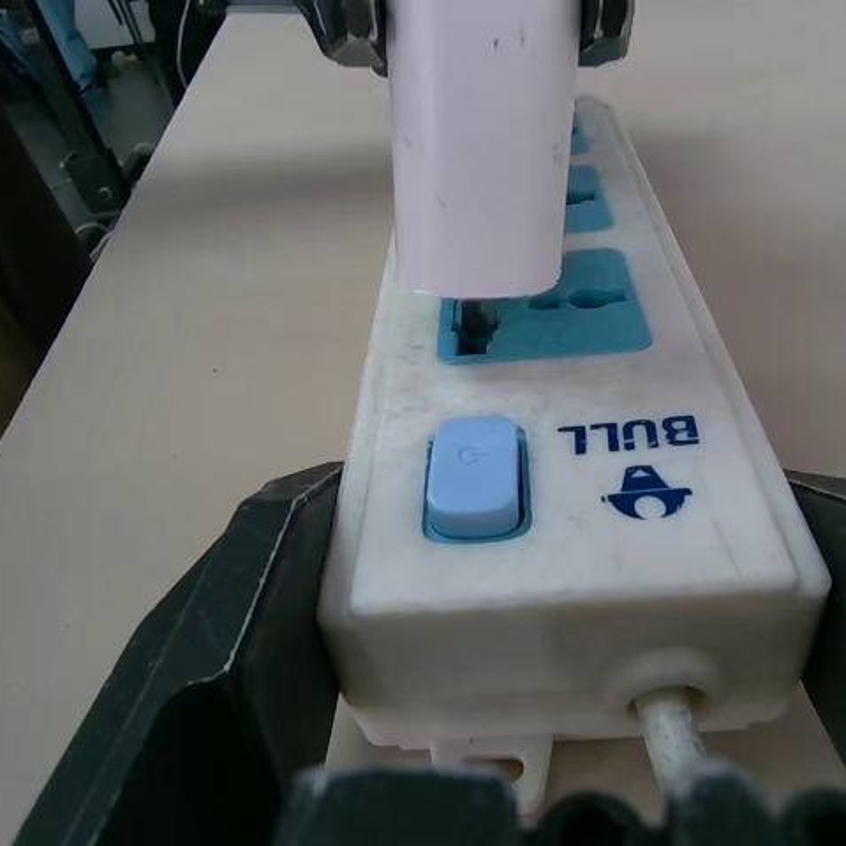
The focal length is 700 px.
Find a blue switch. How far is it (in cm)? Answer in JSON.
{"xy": [474, 478], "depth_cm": 7.8}
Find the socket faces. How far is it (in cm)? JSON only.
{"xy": [587, 300], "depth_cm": 11.1}
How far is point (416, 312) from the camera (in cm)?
10.9
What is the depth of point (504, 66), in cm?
7.5
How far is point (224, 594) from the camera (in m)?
0.063
